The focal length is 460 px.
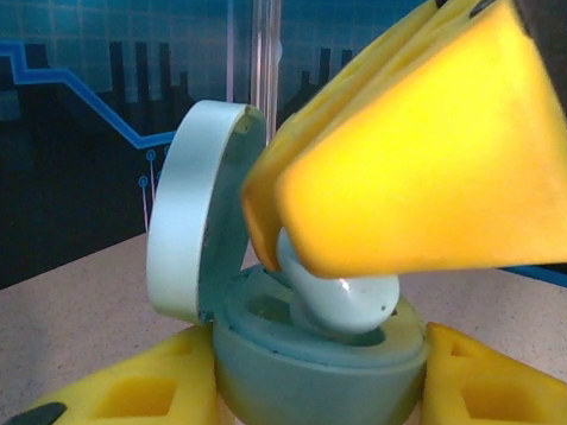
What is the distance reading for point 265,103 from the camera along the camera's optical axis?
89.7cm

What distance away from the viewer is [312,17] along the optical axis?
0.810m

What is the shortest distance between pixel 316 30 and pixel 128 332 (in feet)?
1.930

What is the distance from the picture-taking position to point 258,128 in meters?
0.102

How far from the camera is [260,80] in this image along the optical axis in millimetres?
882

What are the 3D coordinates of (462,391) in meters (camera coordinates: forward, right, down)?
(0.066, 0.026, 0.026)

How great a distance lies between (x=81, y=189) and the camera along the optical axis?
0.652m

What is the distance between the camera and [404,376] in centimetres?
6.9

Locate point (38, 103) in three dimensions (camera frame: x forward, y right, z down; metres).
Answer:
(0.575, -0.298, -0.133)

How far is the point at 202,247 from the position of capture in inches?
2.85

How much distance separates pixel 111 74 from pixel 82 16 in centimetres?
8.2

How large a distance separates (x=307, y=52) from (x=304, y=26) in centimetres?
4.6

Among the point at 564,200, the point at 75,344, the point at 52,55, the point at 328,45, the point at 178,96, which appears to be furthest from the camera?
the point at 328,45

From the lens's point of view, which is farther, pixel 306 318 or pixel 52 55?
pixel 52 55

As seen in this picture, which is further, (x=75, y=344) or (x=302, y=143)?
(x=75, y=344)

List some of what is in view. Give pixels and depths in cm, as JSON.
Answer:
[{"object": "glossy pale blue-grey bud", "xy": [344, 302], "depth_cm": 6.9}, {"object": "case", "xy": [320, 378], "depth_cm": 6.6}]

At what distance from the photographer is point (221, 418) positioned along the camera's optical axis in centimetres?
7.5

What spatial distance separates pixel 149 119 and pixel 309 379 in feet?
2.309
